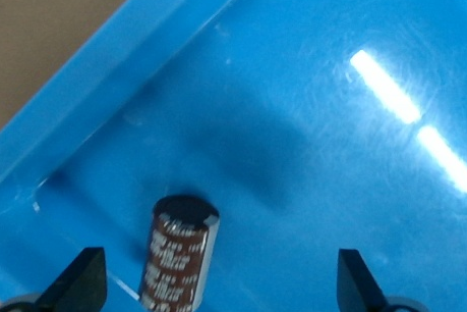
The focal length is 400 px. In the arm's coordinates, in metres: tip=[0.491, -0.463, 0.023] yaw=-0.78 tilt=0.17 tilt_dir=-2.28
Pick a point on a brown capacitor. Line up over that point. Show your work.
Brown capacitor: at (179, 254)
Where the gripper would land: (224, 235)
Error right in the image ~ -0.018 m
Error up in the image ~ 0.008 m (measured in the arm's xy plane; from this camera angle, the point appears below the landing spot)
Image right, in the arm's axes = (cos(yaw), sin(yaw)) = (cos(-0.78), sin(-0.78)) = (0.711, -0.703)
Image up, in the arm's axes = (-sin(yaw), cos(yaw)) = (0.703, 0.711)
Move = error right * image right + error up * image up = -0.018 * (0.711, -0.703) + 0.008 * (0.703, 0.711) = (-0.007, 0.018) m
New position = tip + move = (0.491, -0.463) + (-0.007, 0.018) = (0.484, -0.445) m
Distance to move = sqrt((-0.007)**2 + 0.018**2) = 0.019 m
Lined up before moving (within 0.02 m)? 0.019 < 0.02, so yes
